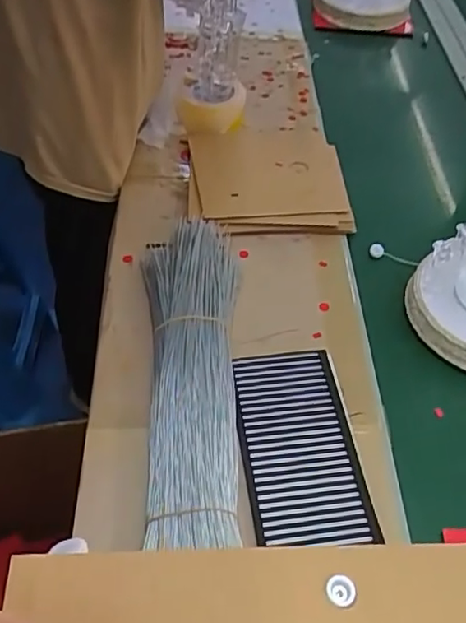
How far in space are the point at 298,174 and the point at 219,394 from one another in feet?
1.46

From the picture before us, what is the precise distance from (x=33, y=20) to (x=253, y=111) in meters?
0.41

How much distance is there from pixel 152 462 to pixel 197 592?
1.229 ft

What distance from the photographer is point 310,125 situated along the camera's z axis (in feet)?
3.42

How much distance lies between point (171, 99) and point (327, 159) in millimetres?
279

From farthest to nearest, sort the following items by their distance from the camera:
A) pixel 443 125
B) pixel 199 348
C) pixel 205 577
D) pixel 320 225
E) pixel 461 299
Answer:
pixel 443 125 > pixel 320 225 > pixel 461 299 > pixel 199 348 > pixel 205 577

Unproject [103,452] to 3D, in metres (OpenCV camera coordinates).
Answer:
(-0.145, 0.159, 0.670)

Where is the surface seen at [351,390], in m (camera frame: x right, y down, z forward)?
(0.141, 0.095, 0.708)

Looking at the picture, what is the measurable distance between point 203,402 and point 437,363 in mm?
339

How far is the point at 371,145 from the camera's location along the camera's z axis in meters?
1.21

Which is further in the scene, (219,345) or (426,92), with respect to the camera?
(426,92)

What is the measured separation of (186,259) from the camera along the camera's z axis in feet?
2.56

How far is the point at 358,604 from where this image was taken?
0.820 ft

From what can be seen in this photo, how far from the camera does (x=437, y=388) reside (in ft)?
2.57

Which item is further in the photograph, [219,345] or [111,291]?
[111,291]

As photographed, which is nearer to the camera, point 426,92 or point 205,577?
point 205,577

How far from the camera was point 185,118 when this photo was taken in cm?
99.7

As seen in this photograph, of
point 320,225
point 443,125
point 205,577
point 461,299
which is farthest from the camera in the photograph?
point 443,125

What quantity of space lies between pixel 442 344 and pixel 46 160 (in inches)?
23.82

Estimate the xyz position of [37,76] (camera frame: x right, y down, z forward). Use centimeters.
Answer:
(-25.7, -30.8, 79.8)

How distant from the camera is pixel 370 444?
0.68 m

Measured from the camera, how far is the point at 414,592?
0.845 ft

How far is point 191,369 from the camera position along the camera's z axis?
654 millimetres
